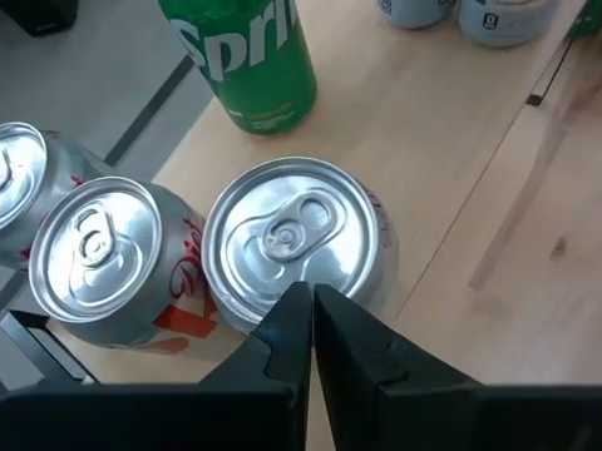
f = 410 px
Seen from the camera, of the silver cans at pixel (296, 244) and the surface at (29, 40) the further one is the surface at (29, 40).
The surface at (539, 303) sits 34.5 centimeters from the camera.
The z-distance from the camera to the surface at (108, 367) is 25.3 centimeters.
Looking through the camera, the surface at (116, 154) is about 159.4 centimeters away.
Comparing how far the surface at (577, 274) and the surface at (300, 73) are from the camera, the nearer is the surface at (300, 73).
